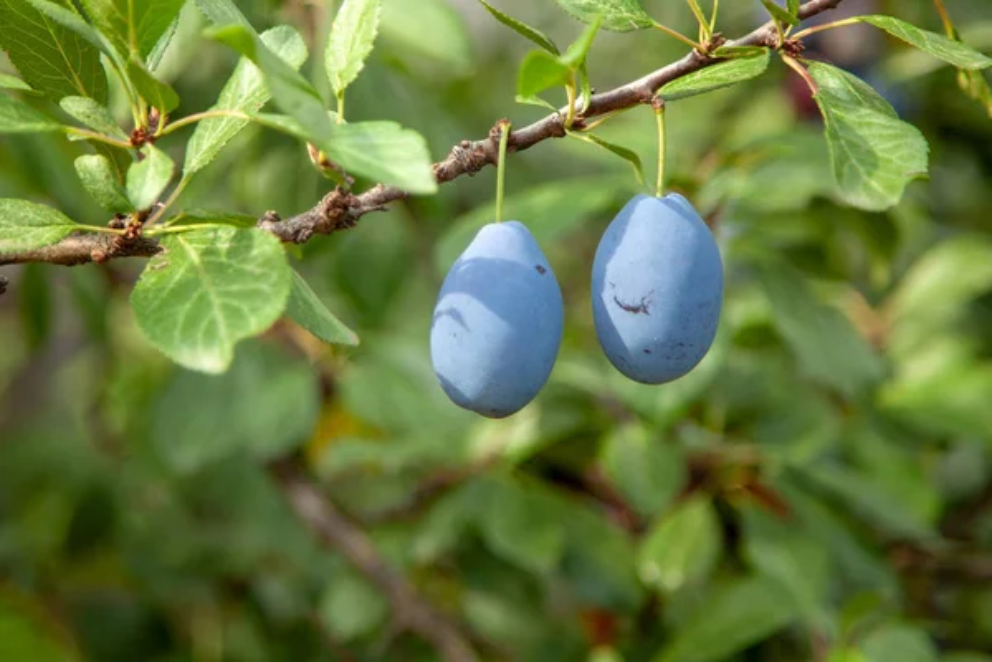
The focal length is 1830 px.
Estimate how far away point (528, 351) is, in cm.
38.9
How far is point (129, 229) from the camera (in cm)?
38.8
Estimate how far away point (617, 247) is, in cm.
39.9
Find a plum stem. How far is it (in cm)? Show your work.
Location: (501, 167)
Edges: (498, 222), (505, 121)
Span in the image = √((505 − 498)² + (222 − 121)²) = 101 px
Real span ≈ 2.2 cm
Distance = focal length × real span ÷ span in the image = 1830 × 2.2 ÷ 101 = 39.9 cm
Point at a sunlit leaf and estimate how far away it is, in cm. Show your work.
Location: (210, 293)
Edges: (144, 333), (281, 250)
Span in the image = √((281 − 144)² + (333 − 250)²) = 160 px
Real span ≈ 3.2 cm
Distance = focal length × real span ÷ span in the image = 1830 × 3.2 ÷ 160 = 36.6 cm
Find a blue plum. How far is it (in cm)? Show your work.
Location: (496, 323)
Edges: (485, 414), (511, 220)
Span in the image = √((511 − 485)² + (414 − 220)²) = 196 px
Real span ≈ 4.2 cm
Distance = focal length × real span ÷ span in the image = 1830 × 4.2 ÷ 196 = 39.2 cm
